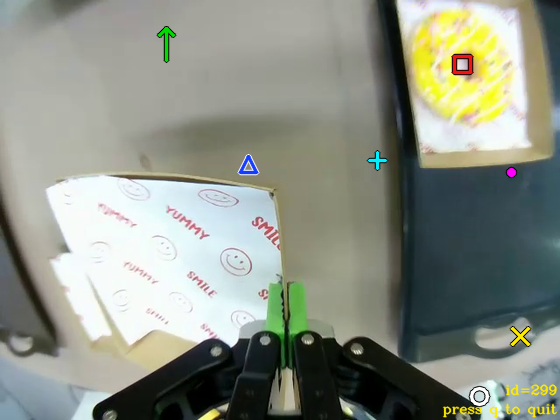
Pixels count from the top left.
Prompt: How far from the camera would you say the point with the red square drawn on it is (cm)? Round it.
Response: Roughly 19 cm.

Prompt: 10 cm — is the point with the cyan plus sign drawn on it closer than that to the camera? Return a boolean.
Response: False

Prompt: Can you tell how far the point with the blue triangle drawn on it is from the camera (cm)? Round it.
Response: Roughly 27 cm.

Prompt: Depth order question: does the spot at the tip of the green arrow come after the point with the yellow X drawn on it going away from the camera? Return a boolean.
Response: False

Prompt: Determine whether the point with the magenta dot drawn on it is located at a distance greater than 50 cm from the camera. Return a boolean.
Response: False

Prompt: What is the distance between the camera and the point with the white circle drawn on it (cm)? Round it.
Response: Roughly 46 cm.

